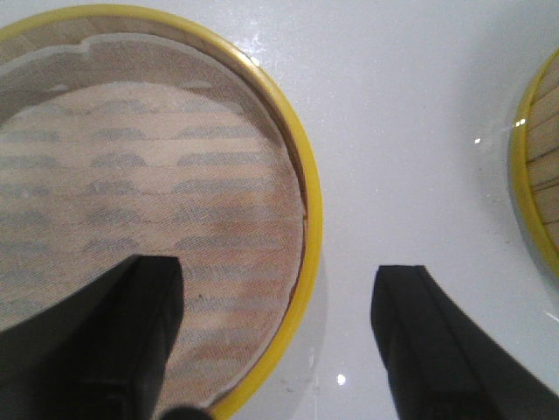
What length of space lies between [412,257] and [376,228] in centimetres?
2.6

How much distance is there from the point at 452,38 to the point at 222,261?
207mm

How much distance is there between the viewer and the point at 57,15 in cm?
22.5

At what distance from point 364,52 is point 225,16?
9.7 centimetres

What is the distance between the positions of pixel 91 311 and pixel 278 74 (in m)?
0.227

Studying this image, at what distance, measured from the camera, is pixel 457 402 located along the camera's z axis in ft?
0.231

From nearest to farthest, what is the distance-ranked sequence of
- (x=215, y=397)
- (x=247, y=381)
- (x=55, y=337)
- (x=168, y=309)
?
(x=55, y=337), (x=168, y=309), (x=247, y=381), (x=215, y=397)

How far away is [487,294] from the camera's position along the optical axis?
0.249 meters

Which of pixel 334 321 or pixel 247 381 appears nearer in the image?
pixel 247 381

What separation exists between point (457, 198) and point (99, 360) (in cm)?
23.3

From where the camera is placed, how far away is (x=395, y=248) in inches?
10.08

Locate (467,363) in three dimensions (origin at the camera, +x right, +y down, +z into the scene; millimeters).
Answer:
(33, 30, 76)

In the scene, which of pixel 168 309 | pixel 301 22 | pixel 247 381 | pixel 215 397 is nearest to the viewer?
pixel 168 309

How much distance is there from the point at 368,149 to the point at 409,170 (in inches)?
1.11

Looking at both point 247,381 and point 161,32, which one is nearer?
point 247,381

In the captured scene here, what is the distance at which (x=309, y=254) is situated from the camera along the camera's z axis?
20.0cm

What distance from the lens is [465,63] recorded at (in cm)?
28.1

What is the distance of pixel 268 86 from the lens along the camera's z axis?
21.7cm

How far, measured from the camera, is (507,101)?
27.4 centimetres

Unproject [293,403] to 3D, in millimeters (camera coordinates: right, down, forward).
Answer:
(7, 118, 238)

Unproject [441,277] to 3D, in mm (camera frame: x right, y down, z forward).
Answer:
(94, 51, 252)

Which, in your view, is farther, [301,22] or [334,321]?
[301,22]

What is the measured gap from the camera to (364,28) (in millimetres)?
288
